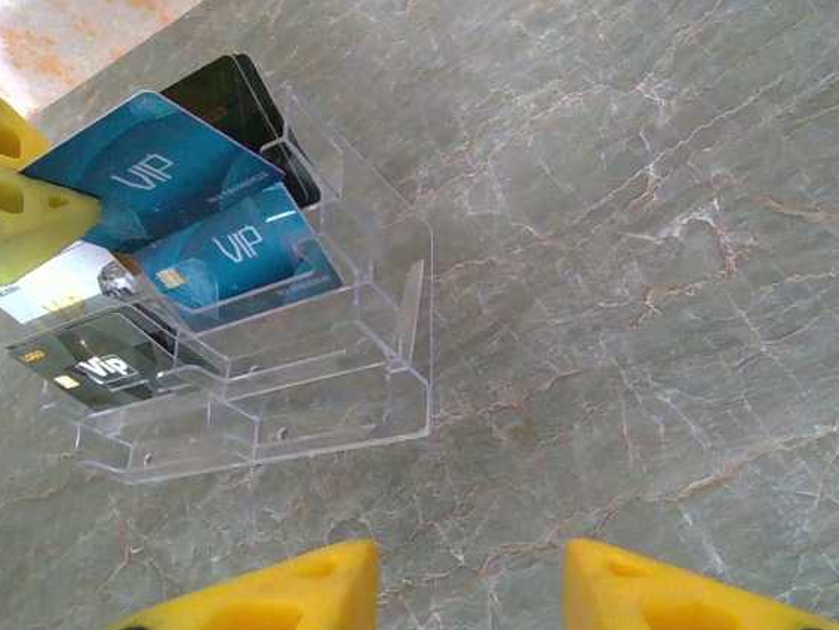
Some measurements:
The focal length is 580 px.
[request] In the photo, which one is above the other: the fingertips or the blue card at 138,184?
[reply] The blue card at 138,184.
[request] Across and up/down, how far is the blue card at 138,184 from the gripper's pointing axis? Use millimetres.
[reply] 110 mm left; 38 mm up.
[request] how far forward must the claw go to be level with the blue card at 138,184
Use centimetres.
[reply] 12.7 cm.
